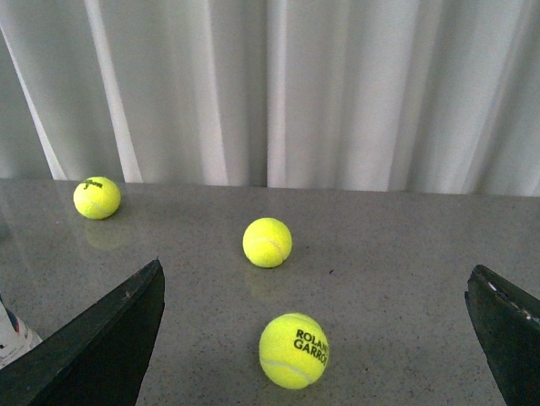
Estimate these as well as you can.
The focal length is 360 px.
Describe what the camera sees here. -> Three yellow tennis balls sit spread out on a dark grey speckled surface, with a pale curtain hanging behind it. Two dark gripper fingers show at the lower left and right, and part of a whitish object is visible at the left edge.
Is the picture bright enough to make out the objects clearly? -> Yes, it's well lit.
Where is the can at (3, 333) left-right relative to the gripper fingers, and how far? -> 23.8 centimetres left
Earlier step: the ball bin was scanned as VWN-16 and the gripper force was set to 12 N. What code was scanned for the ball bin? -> VWN-16
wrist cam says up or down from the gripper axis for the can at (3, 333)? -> Down
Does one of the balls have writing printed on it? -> Yes, it does.
